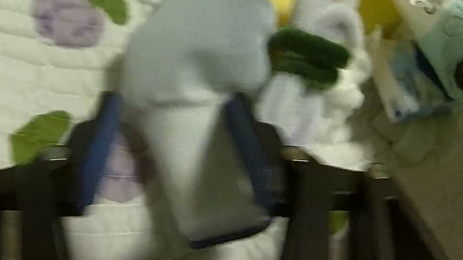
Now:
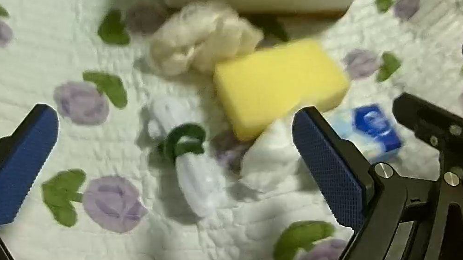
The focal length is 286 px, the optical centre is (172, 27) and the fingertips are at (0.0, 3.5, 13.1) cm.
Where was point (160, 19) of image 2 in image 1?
out of view
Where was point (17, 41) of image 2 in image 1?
out of view
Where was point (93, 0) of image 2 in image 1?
out of view
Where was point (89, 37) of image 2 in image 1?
out of view
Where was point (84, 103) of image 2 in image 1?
[71, 19]
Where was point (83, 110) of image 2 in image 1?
[70, 28]
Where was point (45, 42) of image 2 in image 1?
out of view
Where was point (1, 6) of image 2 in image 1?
out of view
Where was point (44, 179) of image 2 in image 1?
[14, 128]
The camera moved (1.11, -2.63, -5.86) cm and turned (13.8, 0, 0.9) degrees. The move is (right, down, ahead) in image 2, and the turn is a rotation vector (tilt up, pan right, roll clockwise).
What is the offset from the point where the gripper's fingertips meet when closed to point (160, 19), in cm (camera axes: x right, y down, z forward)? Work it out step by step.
Same point in image 1: out of view, so can't triangulate
Estimated depth ≈ 30.2 cm
Right of the camera = (x − centre x) × depth ÷ focal length = (160 − 172) × 30.2 ÷ 286 = -1.3 cm
Down from the camera = (y − centre y) × depth ÷ focal length = (19 − 27) × 30.2 ÷ 286 = -0.8 cm
From the fingertips = (right, down, depth) − fingertips = (-1.3, -0.8, 30.2) − (0.0, 3.5, 13.1) = (-1.3, -4.3, 17.1) cm
Between the fingers? no
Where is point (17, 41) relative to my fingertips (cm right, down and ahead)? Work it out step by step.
Same point in image 1: out of view, so can't triangulate
Estimated depth ≈ 24.1 cm
Right of the camera ≈ -14.7 cm
Down from the camera ≈ 1.3 cm
From the fingertips = (right, down, depth) − fingertips = (-14.7, 1.3, 24.1) − (0.0, 3.5, 13.1) = (-14.7, -2.2, 11.0) cm
Between the fingers? no
